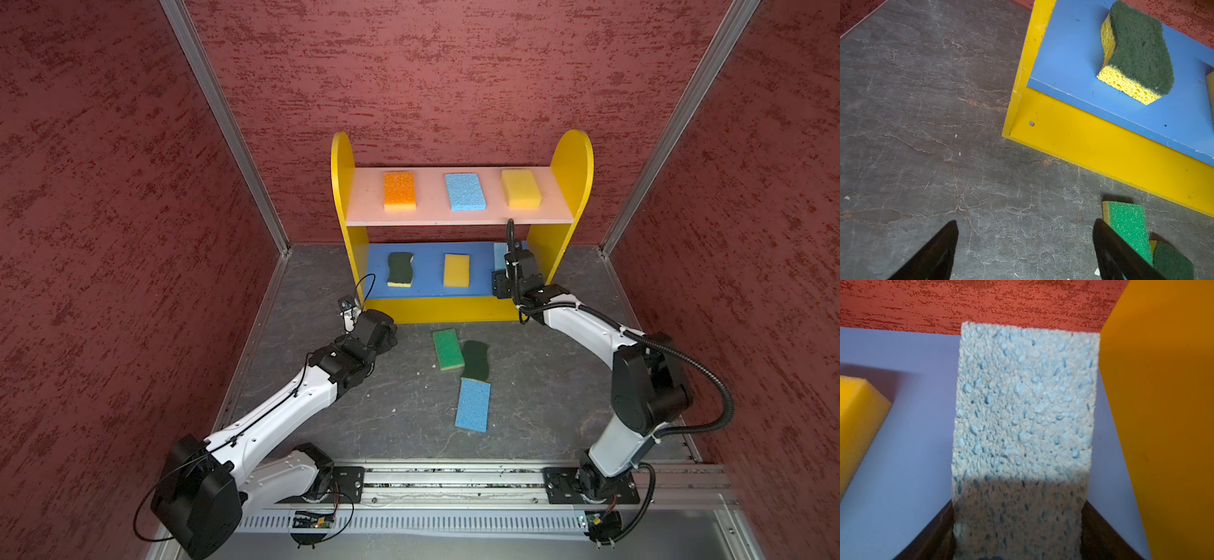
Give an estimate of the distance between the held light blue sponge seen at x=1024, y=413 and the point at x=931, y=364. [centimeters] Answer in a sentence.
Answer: It comes to 12.2 cm.
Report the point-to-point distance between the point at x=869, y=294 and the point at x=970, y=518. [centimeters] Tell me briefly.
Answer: 41.0 cm
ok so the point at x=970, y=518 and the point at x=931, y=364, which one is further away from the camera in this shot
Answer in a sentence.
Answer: The point at x=931, y=364 is deeper.
